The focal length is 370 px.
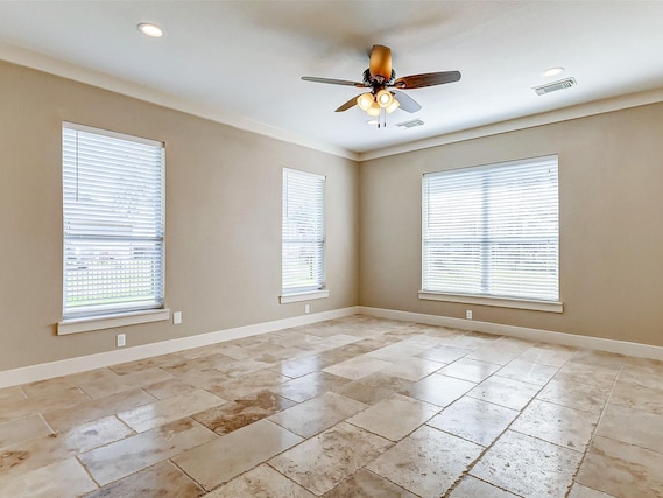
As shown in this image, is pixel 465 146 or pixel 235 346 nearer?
pixel 235 346

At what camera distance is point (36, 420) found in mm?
2647

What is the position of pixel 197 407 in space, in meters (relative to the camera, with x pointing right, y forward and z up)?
(-1.01, 2.83, -1.20)

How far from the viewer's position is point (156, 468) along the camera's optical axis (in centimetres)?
206

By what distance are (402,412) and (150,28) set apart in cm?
353

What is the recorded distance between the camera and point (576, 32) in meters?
2.86

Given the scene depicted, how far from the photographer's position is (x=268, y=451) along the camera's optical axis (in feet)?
7.25

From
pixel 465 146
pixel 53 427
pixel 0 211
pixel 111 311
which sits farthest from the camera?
pixel 465 146

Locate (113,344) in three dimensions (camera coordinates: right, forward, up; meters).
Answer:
(-2.25, 3.89, -0.99)

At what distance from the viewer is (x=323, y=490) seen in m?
1.85

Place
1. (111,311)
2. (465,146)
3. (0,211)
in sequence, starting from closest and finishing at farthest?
(0,211), (111,311), (465,146)

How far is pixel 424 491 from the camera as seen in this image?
184 cm

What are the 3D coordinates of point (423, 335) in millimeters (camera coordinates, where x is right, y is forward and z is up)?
(1284, 5079, -1199)

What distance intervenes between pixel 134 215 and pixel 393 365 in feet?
10.5

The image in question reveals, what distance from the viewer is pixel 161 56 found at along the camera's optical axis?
337 cm

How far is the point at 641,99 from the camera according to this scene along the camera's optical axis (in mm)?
3989

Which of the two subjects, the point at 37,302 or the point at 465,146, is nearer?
the point at 37,302

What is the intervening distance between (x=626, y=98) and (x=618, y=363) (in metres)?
2.94

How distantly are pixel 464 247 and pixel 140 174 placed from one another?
4.43 m

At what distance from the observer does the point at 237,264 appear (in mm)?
4963

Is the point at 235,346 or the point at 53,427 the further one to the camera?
the point at 235,346

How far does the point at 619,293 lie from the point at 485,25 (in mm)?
3391

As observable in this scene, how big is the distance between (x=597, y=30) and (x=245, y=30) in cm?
277
